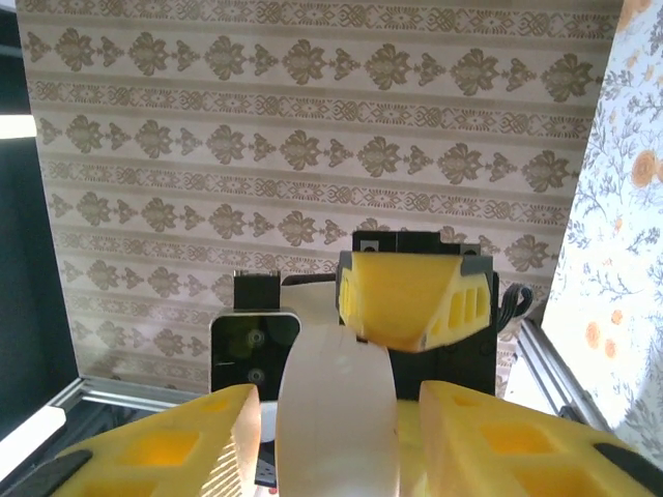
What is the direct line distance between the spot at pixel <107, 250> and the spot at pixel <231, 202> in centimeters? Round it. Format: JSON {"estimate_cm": 30}
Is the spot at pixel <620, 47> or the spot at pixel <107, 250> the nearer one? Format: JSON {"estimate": "spot at pixel <620, 47>"}
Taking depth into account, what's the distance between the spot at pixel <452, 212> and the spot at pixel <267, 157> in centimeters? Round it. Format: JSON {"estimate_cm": 34}
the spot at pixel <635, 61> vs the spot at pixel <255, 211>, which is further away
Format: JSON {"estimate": "spot at pixel <255, 211>"}
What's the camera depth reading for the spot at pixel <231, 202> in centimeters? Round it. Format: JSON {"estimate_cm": 75}
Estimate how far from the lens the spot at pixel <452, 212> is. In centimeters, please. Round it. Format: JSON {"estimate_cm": 70}
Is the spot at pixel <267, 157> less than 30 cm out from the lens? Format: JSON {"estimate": false}
